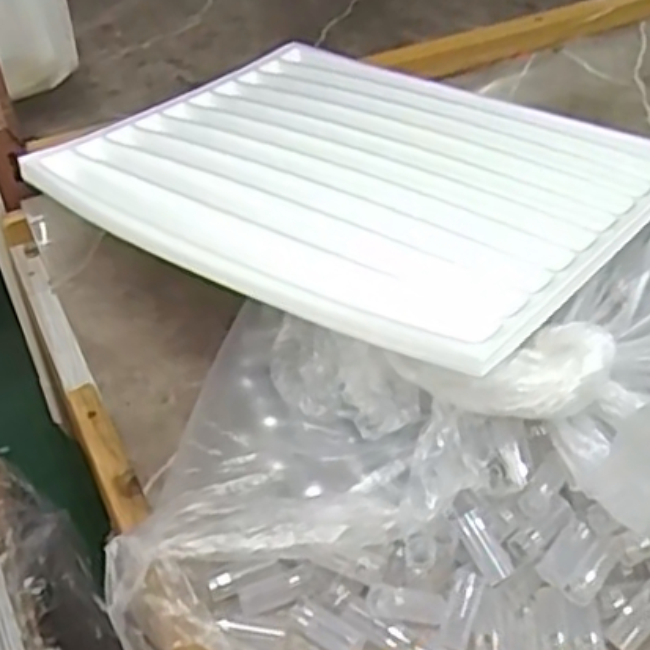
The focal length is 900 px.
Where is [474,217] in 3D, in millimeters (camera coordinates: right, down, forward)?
(97, -69, 578)

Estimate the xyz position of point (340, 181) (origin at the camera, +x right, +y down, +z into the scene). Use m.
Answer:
(0.011, -0.099, 0.619)

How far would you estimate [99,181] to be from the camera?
64.7 centimetres

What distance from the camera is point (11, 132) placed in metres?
0.759

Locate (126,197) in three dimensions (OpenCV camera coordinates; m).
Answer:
(-0.136, -0.088, 0.623)

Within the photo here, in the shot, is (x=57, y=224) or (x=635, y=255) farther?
(x=57, y=224)

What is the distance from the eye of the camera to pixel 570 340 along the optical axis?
50.3 centimetres

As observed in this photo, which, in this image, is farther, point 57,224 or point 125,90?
point 125,90

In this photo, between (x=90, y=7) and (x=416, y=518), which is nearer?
(x=416, y=518)

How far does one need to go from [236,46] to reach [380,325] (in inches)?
22.25

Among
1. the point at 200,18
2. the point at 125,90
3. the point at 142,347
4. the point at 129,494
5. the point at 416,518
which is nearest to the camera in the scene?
the point at 416,518

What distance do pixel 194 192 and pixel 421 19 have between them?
478 mm

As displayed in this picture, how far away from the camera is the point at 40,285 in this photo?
2.432 feet

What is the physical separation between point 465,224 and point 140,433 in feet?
0.838

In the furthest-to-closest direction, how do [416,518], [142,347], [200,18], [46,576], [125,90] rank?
1. [200,18]
2. [125,90]
3. [46,576]
4. [142,347]
5. [416,518]

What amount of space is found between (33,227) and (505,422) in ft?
1.481

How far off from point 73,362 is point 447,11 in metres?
0.607

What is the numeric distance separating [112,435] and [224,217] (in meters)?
0.159

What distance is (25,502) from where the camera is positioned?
0.837 metres

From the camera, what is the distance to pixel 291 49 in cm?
82.0

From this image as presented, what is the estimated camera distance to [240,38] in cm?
96.2

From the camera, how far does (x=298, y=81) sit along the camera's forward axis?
2.539ft

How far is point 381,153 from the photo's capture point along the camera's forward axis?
0.650 meters
